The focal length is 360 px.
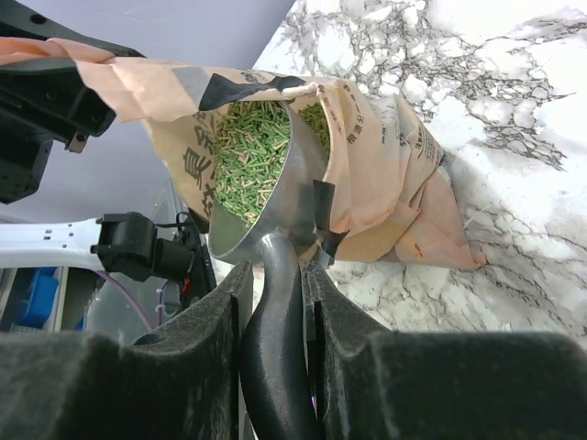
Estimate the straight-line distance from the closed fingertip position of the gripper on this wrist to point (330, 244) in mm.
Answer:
39

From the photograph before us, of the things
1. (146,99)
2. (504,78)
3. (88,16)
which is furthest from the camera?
(88,16)

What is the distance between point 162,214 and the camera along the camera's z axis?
79.1cm

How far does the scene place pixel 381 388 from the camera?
0.039 m

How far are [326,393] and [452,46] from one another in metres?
0.370

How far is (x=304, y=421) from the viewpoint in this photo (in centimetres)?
8.7

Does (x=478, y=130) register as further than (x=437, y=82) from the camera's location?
No

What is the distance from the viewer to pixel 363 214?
7.82 inches

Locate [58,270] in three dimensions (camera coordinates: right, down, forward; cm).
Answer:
(-165.3, 34.3, 249.3)

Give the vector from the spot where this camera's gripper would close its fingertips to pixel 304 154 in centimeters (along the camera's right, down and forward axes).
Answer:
(1.1, -4.8, 1.3)

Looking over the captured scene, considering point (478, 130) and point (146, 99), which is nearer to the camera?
point (146, 99)

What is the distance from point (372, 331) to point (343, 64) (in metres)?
0.452

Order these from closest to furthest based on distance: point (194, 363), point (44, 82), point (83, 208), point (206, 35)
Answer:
point (194, 363) → point (44, 82) → point (206, 35) → point (83, 208)

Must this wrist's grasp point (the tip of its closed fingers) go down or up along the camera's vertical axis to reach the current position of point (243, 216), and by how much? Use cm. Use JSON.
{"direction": "up", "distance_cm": 2.1}

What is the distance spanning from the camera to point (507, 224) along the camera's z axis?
259 millimetres

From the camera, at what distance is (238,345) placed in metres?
0.100

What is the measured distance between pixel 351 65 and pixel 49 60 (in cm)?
33.3

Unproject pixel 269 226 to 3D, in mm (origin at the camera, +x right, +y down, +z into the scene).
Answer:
(-11, 2, 156)

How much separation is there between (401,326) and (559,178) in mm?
158

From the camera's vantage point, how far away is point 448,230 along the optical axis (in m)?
0.261

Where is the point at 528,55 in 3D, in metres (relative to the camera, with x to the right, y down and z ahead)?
(0.186, -0.133, 0.285)

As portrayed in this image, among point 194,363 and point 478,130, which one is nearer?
point 194,363

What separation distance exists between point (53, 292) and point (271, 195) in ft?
9.089

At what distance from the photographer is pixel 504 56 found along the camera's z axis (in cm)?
29.9

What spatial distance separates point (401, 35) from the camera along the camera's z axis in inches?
15.76

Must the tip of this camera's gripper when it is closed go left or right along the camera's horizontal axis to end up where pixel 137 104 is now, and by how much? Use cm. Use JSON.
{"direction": "left", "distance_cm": 6.7}

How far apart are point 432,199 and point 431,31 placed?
0.214m
